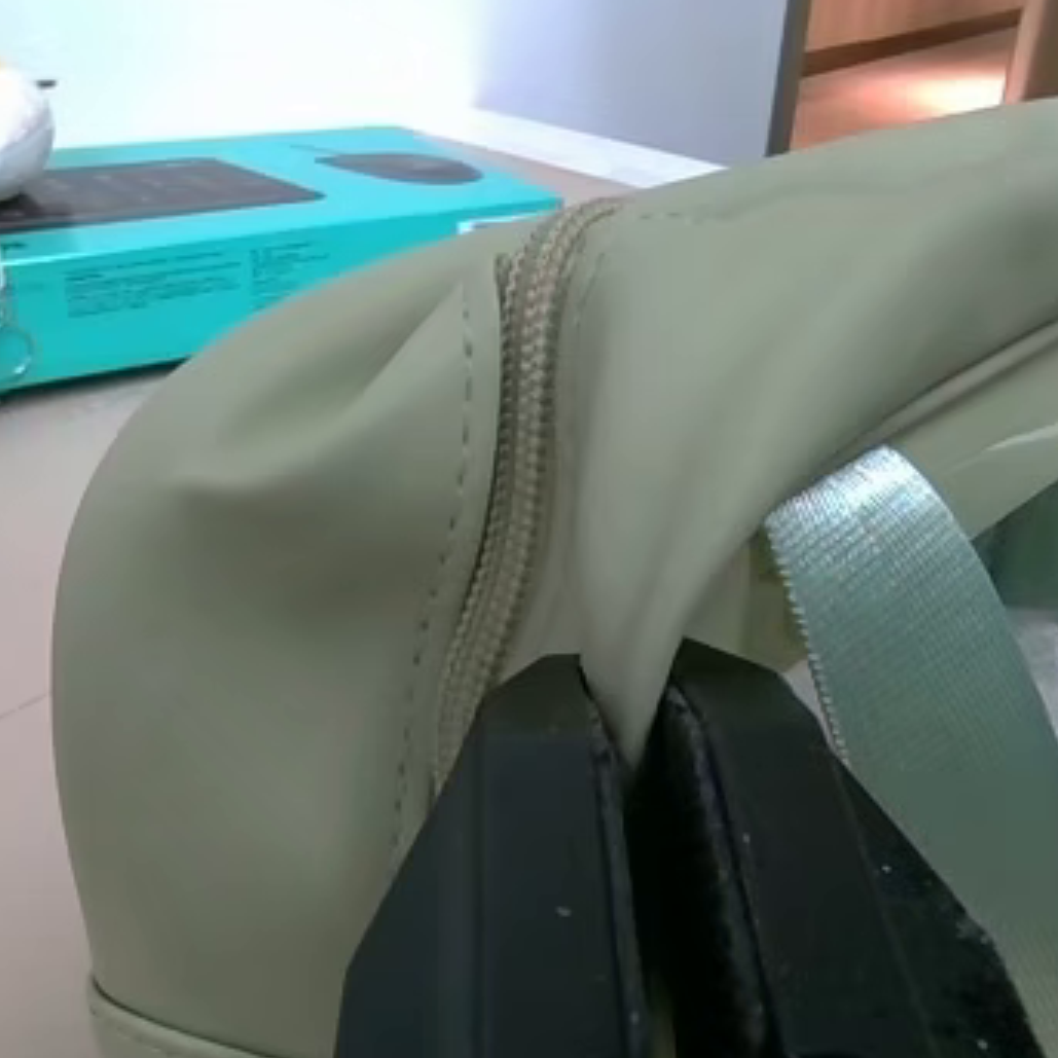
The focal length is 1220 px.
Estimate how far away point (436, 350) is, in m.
0.11
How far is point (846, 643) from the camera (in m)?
0.10
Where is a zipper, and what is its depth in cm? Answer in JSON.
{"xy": [535, 276], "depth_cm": 11.1}
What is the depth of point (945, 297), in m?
0.11
